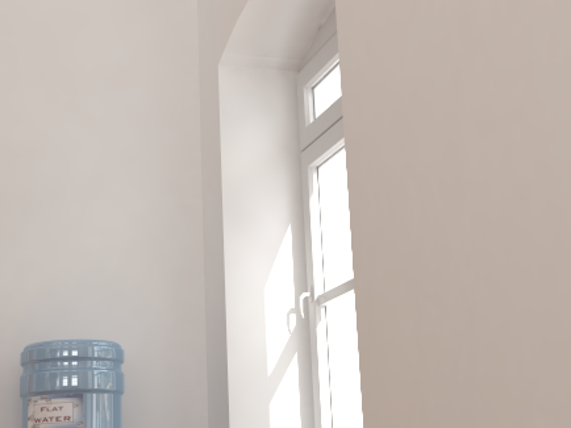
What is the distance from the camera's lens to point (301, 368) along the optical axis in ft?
15.0

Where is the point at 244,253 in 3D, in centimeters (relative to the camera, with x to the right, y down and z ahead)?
(-16, 15, 460)

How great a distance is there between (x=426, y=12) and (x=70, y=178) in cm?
228

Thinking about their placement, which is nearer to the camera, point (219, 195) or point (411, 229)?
point (411, 229)

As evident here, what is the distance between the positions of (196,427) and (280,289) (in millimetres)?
645

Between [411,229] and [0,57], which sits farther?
[0,57]

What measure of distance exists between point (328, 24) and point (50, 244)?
1.41 meters

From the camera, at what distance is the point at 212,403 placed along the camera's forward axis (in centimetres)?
466

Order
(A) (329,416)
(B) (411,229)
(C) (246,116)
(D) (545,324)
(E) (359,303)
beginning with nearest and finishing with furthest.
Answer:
(D) (545,324) → (B) (411,229) → (E) (359,303) → (A) (329,416) → (C) (246,116)

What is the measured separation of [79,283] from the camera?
4671mm

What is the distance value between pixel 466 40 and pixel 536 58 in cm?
32

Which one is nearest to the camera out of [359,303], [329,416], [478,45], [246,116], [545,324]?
[545,324]

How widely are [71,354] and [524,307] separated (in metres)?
2.17

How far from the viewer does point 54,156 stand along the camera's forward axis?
476 centimetres

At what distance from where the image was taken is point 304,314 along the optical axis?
15.1 feet

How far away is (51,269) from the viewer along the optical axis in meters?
4.65

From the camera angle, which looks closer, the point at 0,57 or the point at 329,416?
the point at 329,416

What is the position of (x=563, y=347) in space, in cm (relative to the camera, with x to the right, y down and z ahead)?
(53, 25, 227)

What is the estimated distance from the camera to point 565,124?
7.45 feet

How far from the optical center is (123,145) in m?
4.86

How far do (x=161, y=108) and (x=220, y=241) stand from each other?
70 cm

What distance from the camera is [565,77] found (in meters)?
2.27

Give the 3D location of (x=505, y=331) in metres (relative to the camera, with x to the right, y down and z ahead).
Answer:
(0.46, 0.24, 2.48)
